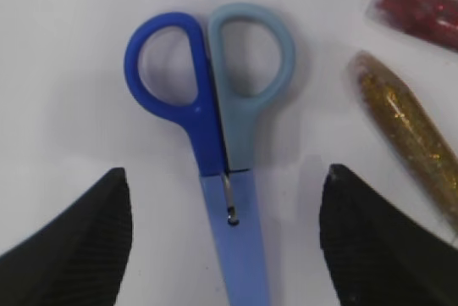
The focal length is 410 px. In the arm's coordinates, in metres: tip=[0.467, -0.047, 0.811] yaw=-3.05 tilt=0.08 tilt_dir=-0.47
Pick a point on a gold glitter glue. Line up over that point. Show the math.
Gold glitter glue: at (421, 149)
Going straight down, the gripper lands at: (226, 149)
Offset right in the picture ≈ 0.060 m
Offset up in the picture ≈ 0.006 m
Picture right, in the arm's axes = (cos(yaw), sin(yaw)) = (cos(-3.05), sin(-3.05)) = (-0.996, -0.091)
Picture up, in the arm's axes = (-sin(yaw), cos(yaw)) = (0.091, -0.996)
Move = offset right * picture right + offset up * picture up = 0.060 * (-0.996, -0.091) + 0.006 * (0.091, -0.996) = (-0.059, -0.011) m
Goal = tip + move = (0.467, -0.047) + (-0.059, -0.011) = (0.408, -0.058) m
Length of the move = sqrt((-0.059)^2 + (-0.011)^2) = 0.060 m
Lined up before moving (within 0.02 m)? 0.060 >= 0.02, so no
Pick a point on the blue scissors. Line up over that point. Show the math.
Blue scissors: at (213, 124)
Going straight down, the gripper lands at: (226, 149)
Offset right in the picture ≈ -0.004 m
Offset up in the picture ≈ 0.009 m
Picture right, in the arm's axes = (cos(yaw), sin(yaw)) = (cos(-3.05), sin(-3.05)) = (-0.996, -0.091)
Picture up, in the arm's axes = (-sin(yaw), cos(yaw)) = (0.091, -0.996)
Move = offset right * picture right + offset up * picture up = -0.004 * (-0.996, -0.091) + 0.009 * (0.091, -0.996) = (0.005, -0.009) m
Goal = tip + move = (0.467, -0.047) + (0.005, -0.009) = (0.472, -0.056) m
Length of the move = sqrt(0.005^2 + (-0.009)^2) = 0.010 m
Lined up before moving (within 0.02 m)? 0.010 < 0.02, so yes
